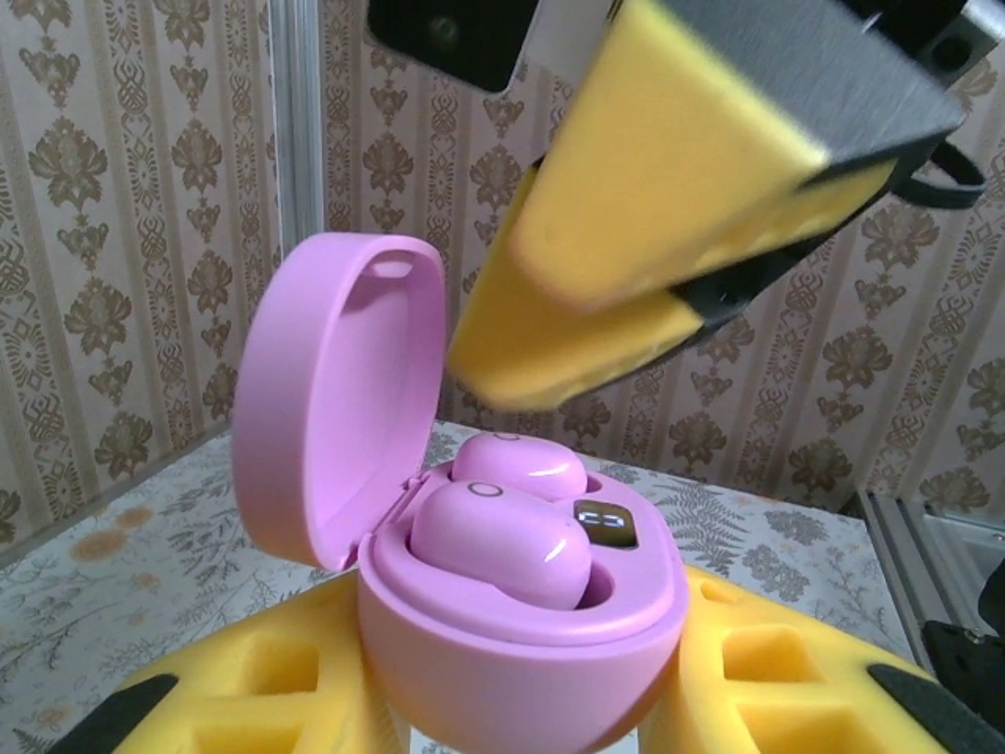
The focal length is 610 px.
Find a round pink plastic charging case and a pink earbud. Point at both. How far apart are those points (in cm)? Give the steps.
Round pink plastic charging case: at (490, 671), depth ≈ 6.1 cm
Pink earbud: at (476, 530), depth ≈ 6.9 cm
Gap in the image plane ≈ 1.2 cm
Depth gap = 6.9 - 6.1 = 0.8 cm
Total distance = √(gap in the image plane² + depth gap²) = √(1.2² + 0.8²) = 1.4 cm
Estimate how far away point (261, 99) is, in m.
0.704
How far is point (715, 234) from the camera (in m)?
0.079
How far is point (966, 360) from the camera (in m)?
0.622
